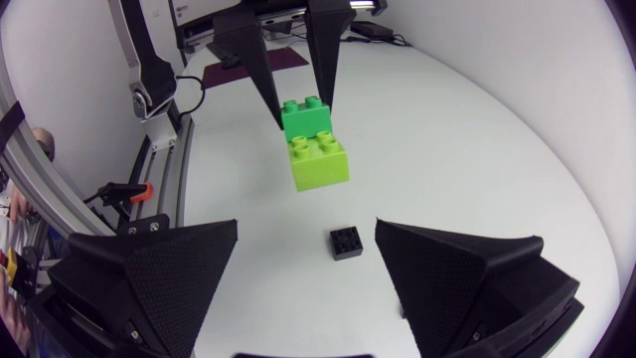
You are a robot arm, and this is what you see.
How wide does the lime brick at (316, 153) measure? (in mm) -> Just about 32 millimeters.
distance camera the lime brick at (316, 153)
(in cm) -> I'd say 12.9 centimeters.
